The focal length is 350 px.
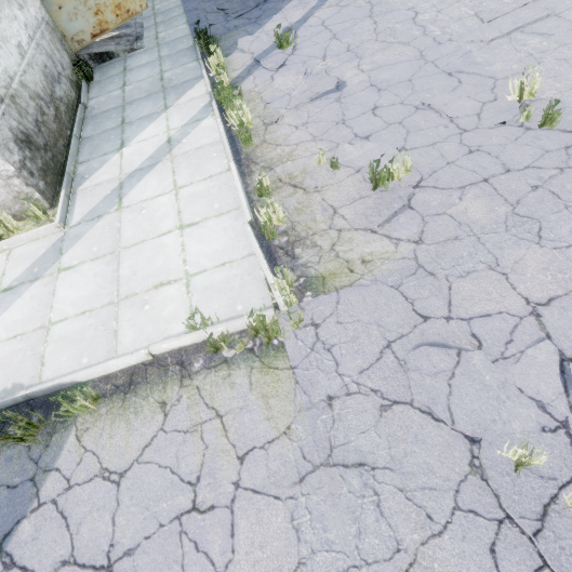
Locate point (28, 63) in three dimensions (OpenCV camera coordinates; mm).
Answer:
(-5294, -4547, 7361)

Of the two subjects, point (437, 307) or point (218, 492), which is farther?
point (437, 307)

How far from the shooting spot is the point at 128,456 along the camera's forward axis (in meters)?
3.30

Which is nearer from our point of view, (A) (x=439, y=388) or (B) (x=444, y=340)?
(A) (x=439, y=388)

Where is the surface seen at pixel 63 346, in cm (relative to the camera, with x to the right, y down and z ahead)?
(-284, 78, 432)

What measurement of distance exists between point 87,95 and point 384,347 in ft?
32.4

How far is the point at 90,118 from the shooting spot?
829cm

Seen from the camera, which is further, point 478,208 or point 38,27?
point 38,27

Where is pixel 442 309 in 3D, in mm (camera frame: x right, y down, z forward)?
(1618, 258, 3592)

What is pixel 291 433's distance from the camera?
124 inches

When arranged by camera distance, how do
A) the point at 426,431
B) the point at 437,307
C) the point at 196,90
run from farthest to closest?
the point at 196,90, the point at 437,307, the point at 426,431

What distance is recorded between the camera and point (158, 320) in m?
4.26

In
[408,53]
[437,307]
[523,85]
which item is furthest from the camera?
[408,53]

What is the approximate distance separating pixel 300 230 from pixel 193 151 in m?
3.13

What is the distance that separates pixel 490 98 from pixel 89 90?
30.8ft

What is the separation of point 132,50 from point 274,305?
10.3m

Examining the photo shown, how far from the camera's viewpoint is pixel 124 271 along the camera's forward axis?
16.1 feet

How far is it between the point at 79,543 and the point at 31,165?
602cm

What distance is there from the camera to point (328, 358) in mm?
3516

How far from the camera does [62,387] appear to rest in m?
3.90

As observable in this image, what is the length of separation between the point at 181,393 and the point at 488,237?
12.6ft

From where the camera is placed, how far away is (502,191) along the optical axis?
4.38 meters

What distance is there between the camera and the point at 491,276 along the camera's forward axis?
3.71 metres
